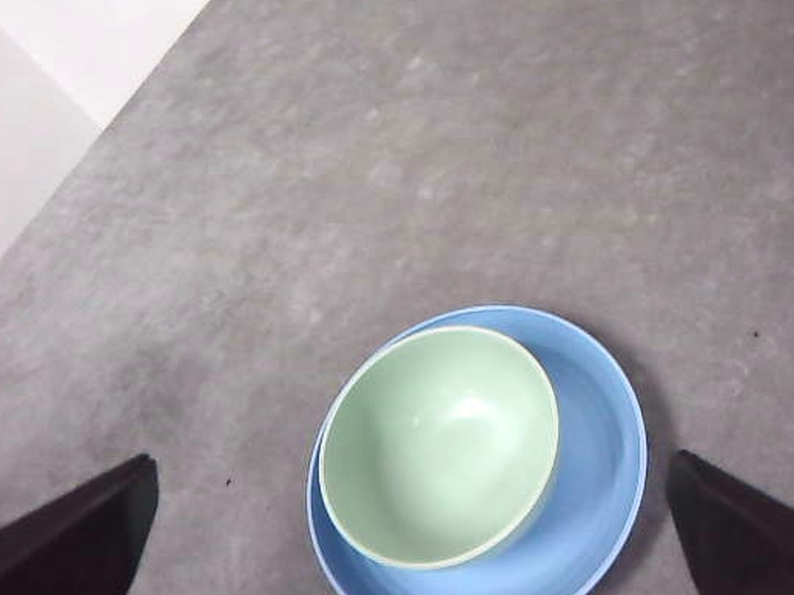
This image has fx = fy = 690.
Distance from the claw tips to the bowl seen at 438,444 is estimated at 0.309 metres.
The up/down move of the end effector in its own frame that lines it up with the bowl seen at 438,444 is 0.161 metres down.
